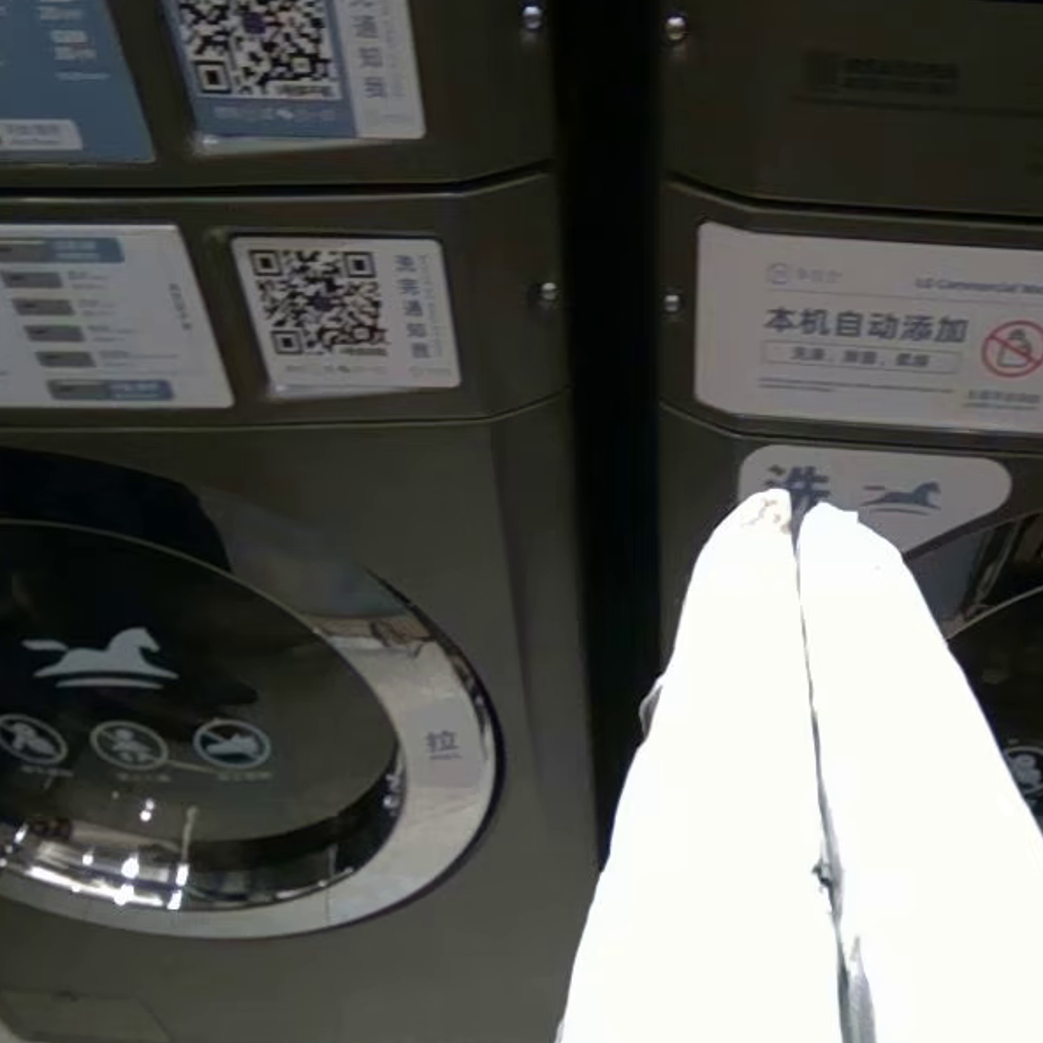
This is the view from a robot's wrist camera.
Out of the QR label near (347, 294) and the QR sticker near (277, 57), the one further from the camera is the QR label.
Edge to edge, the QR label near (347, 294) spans 97 millimeters.
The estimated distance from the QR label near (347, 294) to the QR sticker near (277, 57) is 114 millimeters.
